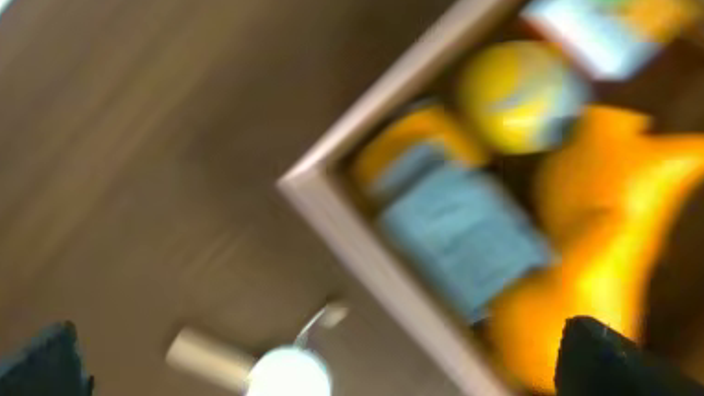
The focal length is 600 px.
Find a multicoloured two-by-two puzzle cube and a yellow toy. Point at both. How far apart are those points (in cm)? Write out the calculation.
Multicoloured two-by-two puzzle cube: at (610, 10), depth ≈ 27.6 cm
Yellow toy: at (618, 181), depth ≈ 26.5 cm
Difference across the image ≈ 7.9 cm
Depth difference = 27.6 - 26.5 = 1.1 cm
Total distance = sqrt(difference across the image^2 + depth difference^2) = sqrt(7.9^2 + 1.1^2) = 8.0 cm
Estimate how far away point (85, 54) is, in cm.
40.8
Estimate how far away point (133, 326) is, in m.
0.401
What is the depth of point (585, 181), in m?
0.271
